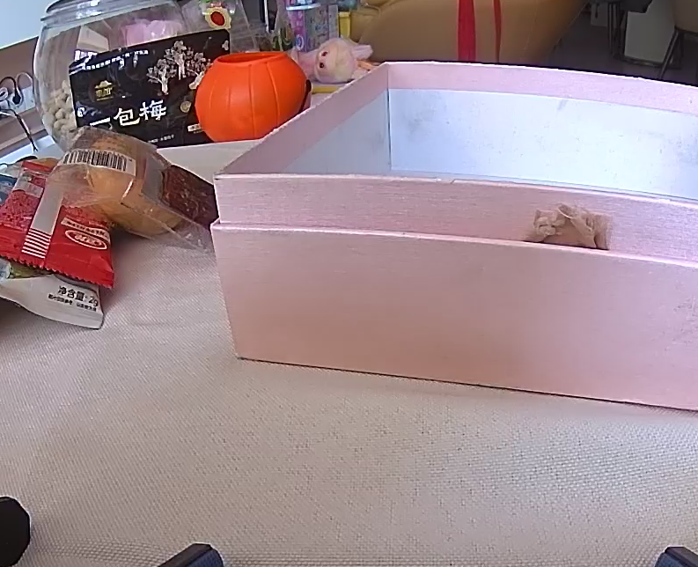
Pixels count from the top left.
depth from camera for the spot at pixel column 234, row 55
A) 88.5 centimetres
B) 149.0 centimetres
A)
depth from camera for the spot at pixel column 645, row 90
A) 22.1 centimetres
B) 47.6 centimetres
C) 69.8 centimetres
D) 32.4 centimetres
D)
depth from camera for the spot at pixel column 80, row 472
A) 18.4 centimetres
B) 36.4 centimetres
A)
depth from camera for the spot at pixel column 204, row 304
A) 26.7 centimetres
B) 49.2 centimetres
A)
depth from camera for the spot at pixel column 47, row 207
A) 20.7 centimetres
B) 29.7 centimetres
B)
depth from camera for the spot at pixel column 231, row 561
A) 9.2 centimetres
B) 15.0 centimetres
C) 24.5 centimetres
B)
